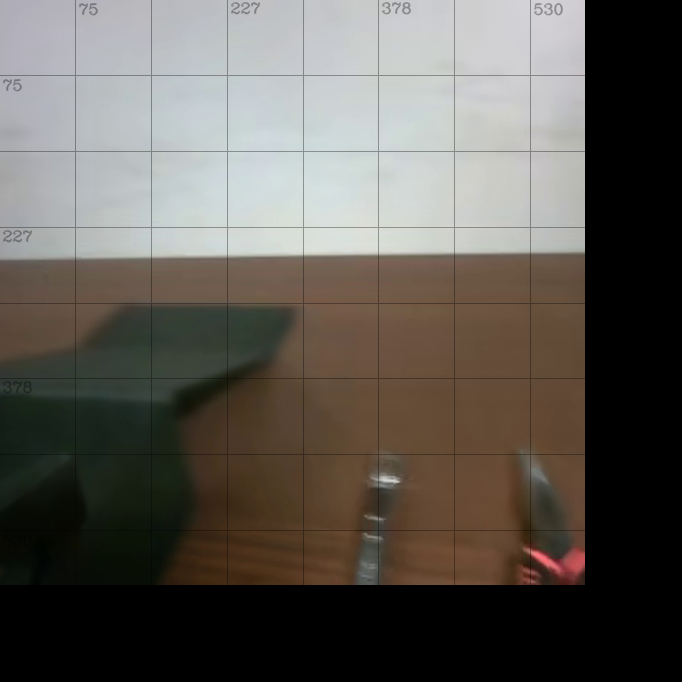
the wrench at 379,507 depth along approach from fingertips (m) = 0.156
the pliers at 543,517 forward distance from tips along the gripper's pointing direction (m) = 0.131
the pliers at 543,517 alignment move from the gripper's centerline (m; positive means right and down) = (0.108, 0.152)
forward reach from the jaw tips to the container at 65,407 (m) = 0.174
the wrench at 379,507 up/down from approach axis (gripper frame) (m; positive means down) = 0.173
